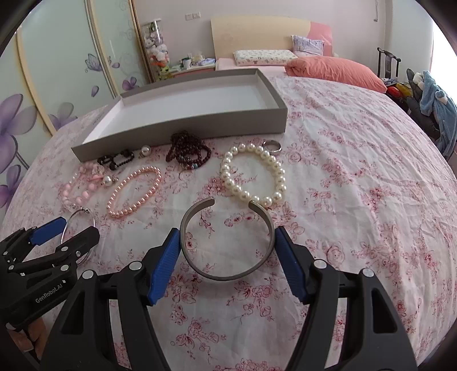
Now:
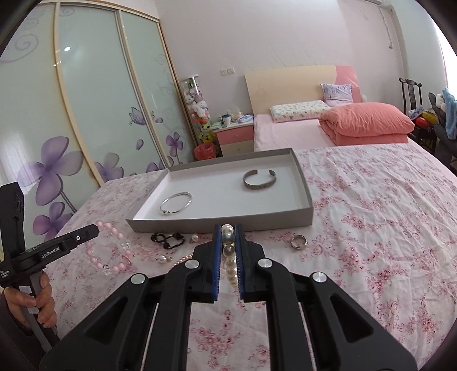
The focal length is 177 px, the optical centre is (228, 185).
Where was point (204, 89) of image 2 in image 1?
[166, 34]
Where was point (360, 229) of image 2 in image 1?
[340, 144]
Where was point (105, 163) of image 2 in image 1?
[59, 114]
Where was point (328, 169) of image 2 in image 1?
[298, 91]
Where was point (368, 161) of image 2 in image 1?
[340, 93]
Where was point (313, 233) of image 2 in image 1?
[288, 141]
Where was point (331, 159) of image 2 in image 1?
[301, 85]
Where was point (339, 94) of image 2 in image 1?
[309, 47]
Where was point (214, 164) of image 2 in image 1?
[171, 84]
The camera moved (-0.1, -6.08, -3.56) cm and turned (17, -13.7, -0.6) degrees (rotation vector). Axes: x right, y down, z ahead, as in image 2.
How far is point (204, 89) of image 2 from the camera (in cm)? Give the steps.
Match in image 1: (166, 34)
Lens distortion: too large to triangulate
Depth ≈ 204.1 cm
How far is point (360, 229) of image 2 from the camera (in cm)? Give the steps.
Match in image 1: (340, 144)
Lens distortion: too large to triangulate
Depth ≈ 18.8 cm
